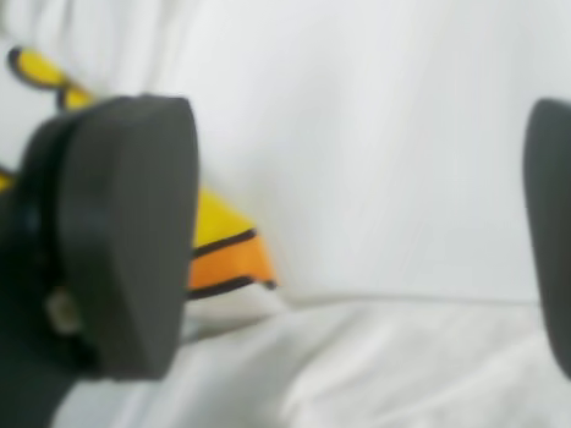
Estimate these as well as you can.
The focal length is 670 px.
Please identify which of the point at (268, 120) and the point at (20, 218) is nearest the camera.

point at (20, 218)

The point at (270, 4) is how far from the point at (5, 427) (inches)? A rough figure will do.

9

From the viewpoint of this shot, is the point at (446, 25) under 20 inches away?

Yes.

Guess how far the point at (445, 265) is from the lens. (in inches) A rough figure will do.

10

